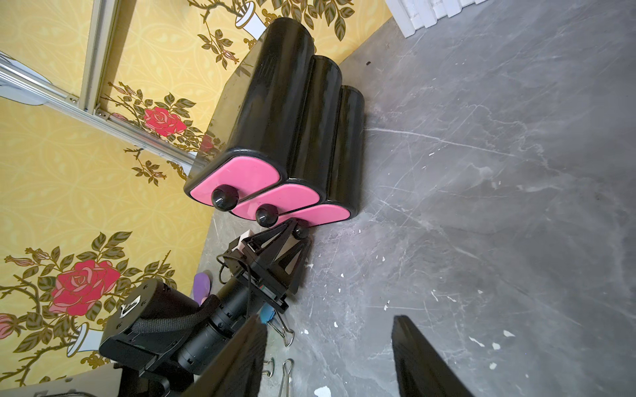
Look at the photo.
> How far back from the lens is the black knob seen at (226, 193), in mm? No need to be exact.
264
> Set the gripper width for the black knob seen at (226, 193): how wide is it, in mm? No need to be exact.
30
